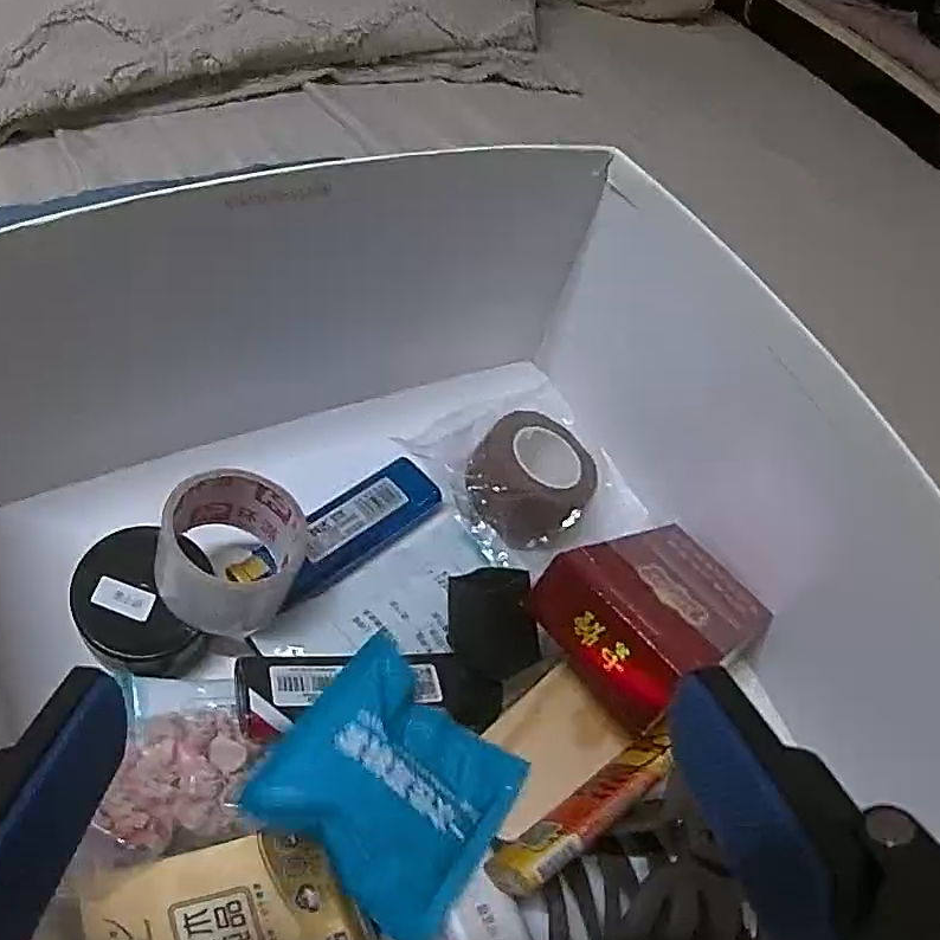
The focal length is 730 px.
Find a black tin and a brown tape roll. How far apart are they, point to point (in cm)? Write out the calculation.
Black tin: pixel (128, 600), depth ≈ 21.8 cm
Brown tape roll: pixel (525, 470), depth ≈ 25.8 cm
Difference across the image ≈ 13.7 cm
Depth difference = 25.8 − 21.8 = 4.0 cm
Straight-line distance = √(difference across the image² + depth difference²) = √(13.7² + 4.0²) = 14.3 cm
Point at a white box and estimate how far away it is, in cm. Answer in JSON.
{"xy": [223, 340], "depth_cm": 24.1}
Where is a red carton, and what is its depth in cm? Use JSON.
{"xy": [649, 612], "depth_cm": 20.2}
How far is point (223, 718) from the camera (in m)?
0.195
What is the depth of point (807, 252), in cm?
49.5
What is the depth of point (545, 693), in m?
0.215
